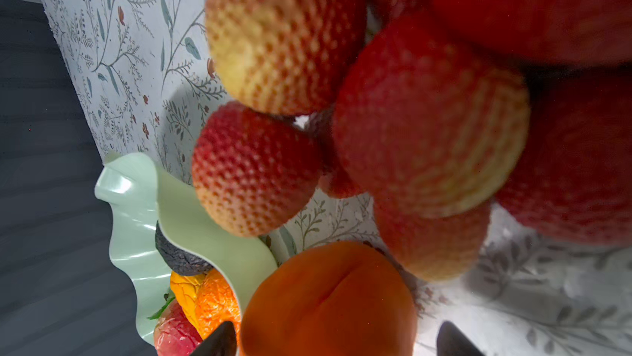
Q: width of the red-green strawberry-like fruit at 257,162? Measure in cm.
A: About 3.2 cm.
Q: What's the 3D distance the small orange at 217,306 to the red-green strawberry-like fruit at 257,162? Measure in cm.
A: About 13.3 cm.
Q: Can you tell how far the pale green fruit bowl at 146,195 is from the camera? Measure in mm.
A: About 204 mm.
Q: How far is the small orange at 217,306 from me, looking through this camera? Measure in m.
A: About 0.159 m.
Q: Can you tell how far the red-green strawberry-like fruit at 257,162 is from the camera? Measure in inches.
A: About 2.5 in.
